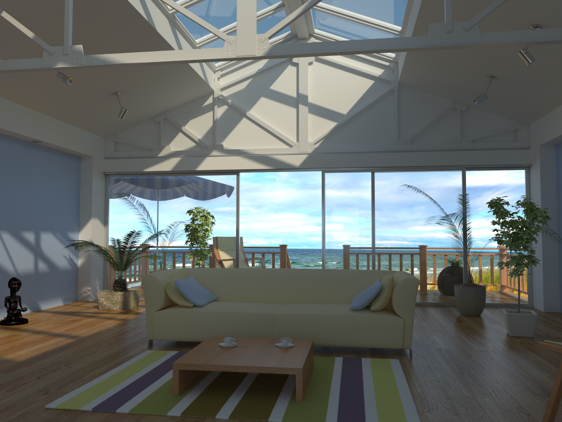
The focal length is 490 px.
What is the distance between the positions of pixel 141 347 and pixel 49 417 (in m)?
1.66

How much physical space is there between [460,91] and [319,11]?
86.4 inches

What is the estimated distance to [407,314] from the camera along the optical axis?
4008 millimetres

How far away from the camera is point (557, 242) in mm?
6410

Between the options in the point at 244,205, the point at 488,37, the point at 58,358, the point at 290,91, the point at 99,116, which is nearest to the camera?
the point at 488,37

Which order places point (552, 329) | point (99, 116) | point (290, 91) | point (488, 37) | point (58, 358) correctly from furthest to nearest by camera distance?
point (290, 91)
point (99, 116)
point (552, 329)
point (58, 358)
point (488, 37)

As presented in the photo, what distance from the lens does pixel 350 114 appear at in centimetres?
730

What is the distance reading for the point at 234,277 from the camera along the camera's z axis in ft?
16.1

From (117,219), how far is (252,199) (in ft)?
21.0

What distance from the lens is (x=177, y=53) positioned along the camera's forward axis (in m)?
3.50

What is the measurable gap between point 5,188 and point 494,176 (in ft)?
21.2

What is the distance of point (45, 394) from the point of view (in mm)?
3036

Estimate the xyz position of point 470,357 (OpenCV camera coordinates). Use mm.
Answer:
(1550, 1196, 3978)

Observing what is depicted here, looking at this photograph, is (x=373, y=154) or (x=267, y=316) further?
(x=373, y=154)

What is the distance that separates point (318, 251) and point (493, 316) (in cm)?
797

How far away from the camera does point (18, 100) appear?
573 cm

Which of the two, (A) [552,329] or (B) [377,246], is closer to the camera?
(A) [552,329]

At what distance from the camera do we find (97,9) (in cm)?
464

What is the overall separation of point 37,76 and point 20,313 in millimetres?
2648

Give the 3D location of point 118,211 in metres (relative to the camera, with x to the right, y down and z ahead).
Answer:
(-2.60, 0.00, 7.79)

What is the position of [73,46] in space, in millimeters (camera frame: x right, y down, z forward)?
(-1545, -1219, 3621)

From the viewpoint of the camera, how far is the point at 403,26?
5962 mm

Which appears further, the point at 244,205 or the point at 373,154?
the point at 244,205
